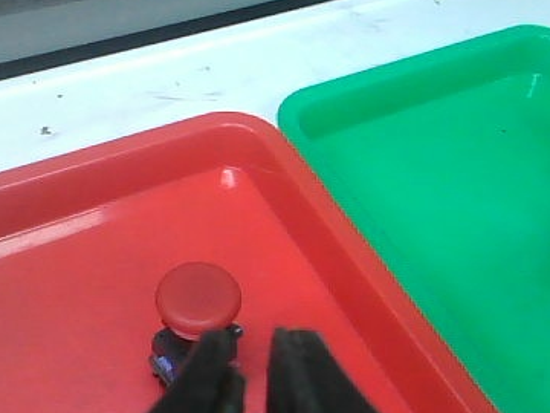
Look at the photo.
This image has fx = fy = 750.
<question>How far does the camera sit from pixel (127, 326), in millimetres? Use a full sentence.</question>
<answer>The z-distance from the camera to pixel (127, 326) is 402 millimetres.</answer>
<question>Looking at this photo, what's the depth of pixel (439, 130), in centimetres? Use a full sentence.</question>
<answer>Pixel (439, 130) sits 54 centimetres from the camera.</answer>
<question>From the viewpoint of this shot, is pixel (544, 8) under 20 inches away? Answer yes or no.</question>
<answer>No.</answer>
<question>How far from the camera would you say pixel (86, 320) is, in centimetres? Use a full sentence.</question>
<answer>Seen from the camera, pixel (86, 320) lies at a depth of 40 centimetres.</answer>
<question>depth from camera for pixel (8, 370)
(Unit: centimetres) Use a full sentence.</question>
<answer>In this image, the depth of pixel (8, 370) is roughly 38 centimetres.</answer>
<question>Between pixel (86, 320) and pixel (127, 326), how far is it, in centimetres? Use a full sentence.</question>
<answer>Pixel (127, 326) and pixel (86, 320) are 2 centimetres apart.</answer>
